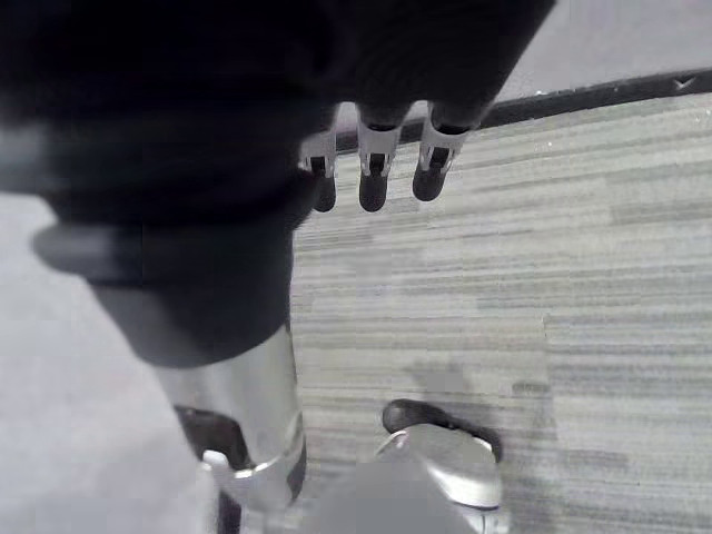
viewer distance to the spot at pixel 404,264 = 0.69 metres
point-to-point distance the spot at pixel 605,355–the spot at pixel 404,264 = 0.37 metres
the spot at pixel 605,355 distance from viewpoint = 0.53 metres
